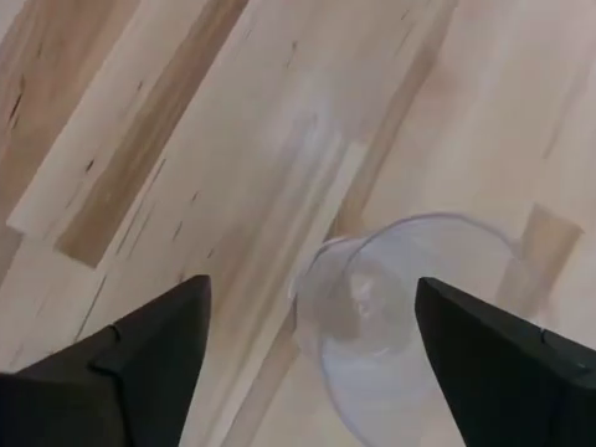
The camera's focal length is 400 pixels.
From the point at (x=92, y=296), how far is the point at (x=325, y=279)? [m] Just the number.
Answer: 0.106
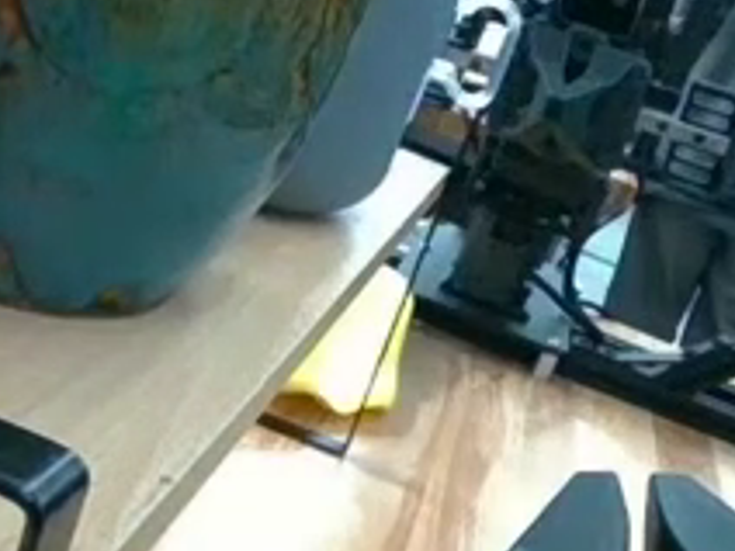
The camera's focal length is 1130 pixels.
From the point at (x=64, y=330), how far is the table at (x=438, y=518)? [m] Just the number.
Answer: 0.323
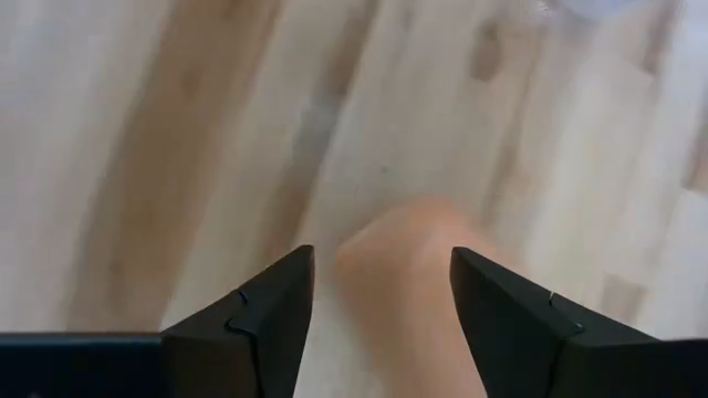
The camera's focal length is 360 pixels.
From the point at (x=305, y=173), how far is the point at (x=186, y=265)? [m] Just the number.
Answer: 0.067
